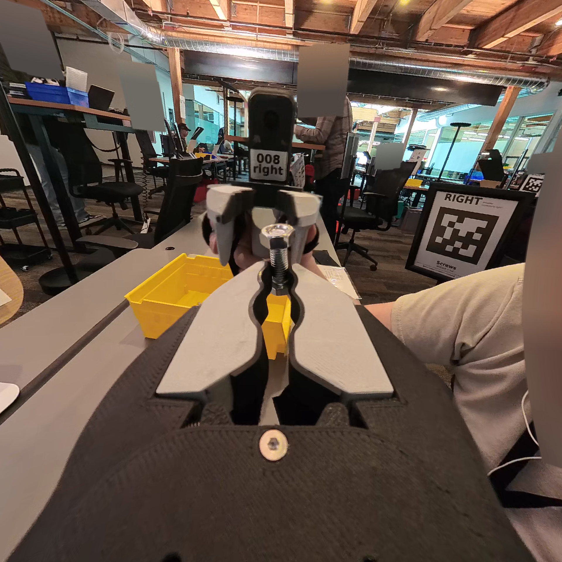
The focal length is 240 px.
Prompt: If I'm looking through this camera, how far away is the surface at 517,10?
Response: Approximately 369.8 centimeters.

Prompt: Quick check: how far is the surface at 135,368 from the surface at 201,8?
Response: I get 697.2 centimeters.

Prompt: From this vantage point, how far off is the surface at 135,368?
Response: Around 7.0 centimeters.

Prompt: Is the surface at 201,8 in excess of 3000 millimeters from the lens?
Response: yep

